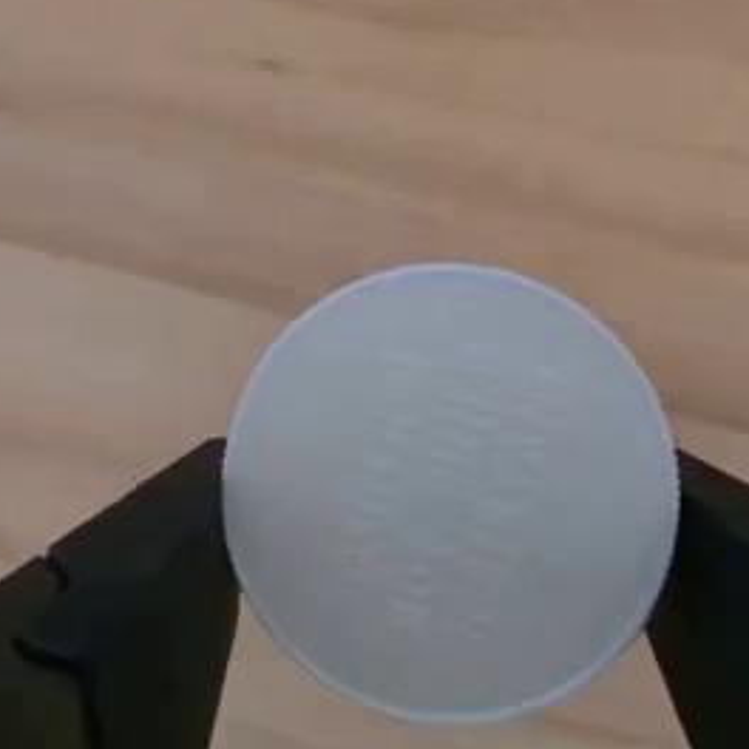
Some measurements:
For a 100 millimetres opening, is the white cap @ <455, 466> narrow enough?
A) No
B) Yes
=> B
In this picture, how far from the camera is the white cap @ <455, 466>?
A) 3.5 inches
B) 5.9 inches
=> A
